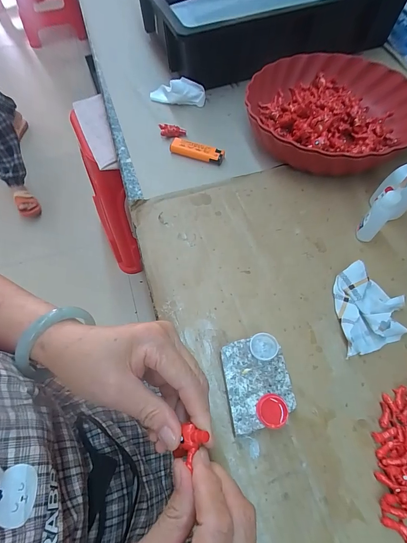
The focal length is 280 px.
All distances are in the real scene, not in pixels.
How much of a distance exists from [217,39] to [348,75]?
23.2cm

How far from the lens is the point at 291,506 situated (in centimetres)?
21.9

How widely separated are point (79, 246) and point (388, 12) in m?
2.272

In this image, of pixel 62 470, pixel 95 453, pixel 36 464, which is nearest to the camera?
pixel 36 464

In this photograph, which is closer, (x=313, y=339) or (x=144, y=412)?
(x=144, y=412)

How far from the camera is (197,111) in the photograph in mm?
524

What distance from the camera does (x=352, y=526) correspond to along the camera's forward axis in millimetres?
213

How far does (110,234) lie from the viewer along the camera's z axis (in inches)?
43.35

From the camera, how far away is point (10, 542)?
13.7 cm

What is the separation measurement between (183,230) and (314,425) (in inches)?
10.31

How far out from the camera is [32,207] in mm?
1339

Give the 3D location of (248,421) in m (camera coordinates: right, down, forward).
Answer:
(0.040, 0.134, 0.237)

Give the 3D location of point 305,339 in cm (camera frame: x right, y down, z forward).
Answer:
(10.9, 7.4, 29.3)

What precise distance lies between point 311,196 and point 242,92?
0.818 feet

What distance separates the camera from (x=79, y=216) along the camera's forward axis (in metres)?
2.170

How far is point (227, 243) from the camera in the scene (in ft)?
1.164

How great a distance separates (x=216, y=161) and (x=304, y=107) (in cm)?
14.4

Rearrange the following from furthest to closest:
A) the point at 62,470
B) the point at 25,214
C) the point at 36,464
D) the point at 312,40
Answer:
1. the point at 25,214
2. the point at 312,40
3. the point at 62,470
4. the point at 36,464

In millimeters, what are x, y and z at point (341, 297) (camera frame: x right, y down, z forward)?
(154, 31, 312)

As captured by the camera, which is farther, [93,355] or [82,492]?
[82,492]

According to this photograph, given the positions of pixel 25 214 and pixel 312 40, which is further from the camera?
pixel 25 214

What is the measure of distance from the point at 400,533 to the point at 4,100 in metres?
2.083

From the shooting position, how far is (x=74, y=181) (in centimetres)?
199.3
